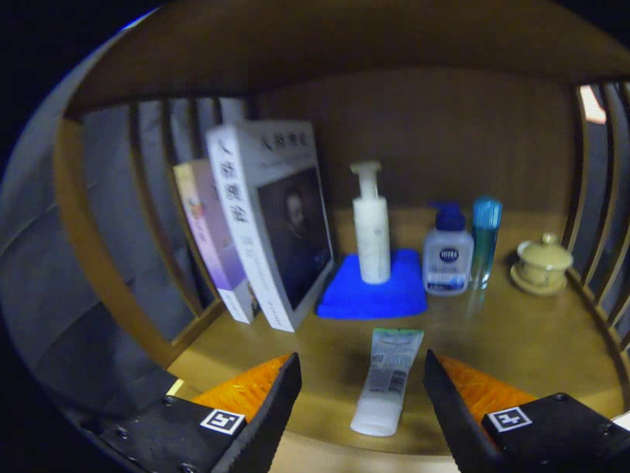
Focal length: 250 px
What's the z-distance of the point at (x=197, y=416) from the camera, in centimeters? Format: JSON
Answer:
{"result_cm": 6.4}
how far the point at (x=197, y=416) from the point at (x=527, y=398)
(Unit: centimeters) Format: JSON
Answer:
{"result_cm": 13.9}
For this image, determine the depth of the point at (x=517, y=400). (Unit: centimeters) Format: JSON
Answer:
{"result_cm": 5.9}
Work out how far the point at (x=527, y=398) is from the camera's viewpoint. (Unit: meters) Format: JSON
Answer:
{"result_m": 0.057}
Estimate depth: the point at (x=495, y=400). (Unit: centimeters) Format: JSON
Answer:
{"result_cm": 6.5}
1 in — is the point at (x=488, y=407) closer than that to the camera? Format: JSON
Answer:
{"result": false}
